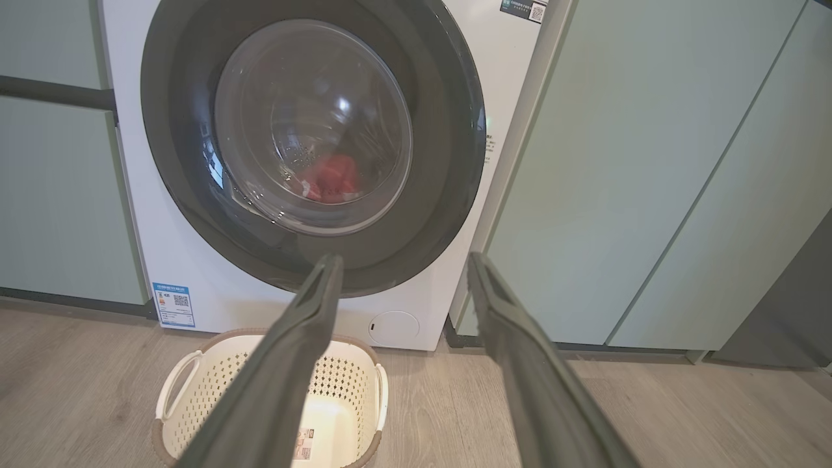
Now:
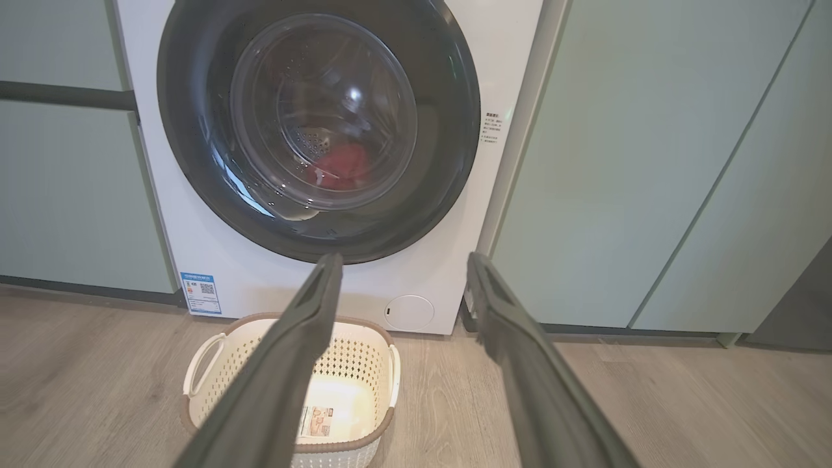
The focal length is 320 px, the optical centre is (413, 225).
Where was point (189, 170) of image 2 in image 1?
[170, 177]
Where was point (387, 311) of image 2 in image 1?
[372, 326]
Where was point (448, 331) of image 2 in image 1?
[432, 347]
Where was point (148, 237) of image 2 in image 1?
[119, 245]
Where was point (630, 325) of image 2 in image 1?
[607, 342]
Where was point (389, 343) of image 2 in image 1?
[374, 361]
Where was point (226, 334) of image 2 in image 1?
[203, 351]
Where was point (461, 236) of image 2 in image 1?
[450, 253]
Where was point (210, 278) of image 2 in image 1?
[185, 290]
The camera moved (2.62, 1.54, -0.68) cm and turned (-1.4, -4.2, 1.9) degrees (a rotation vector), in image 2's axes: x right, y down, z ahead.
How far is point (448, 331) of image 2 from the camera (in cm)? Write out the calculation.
In image 1: (432, 347)
Lens distortion: small
With the camera's turn undone = (432, 347) rotated by (1.4, 4.2, -1.9) degrees = (459, 338)
Shift in x = 459 - 448 = 11 px
Pixels from centre = 459 - 413 = 46 px
Depth = (focal length × move right - pixels from centre × move ahead) / shift = (320 × 2.62 - 46 × (-0.68)) / 11 = (838.4 - (-31.28)) / 11 = 869.68 / 11 = 79.1 cm
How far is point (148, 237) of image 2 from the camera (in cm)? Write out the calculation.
In image 1: (119, 245)
Lens distortion: too large to triangulate
Depth ≈ 62.9 cm
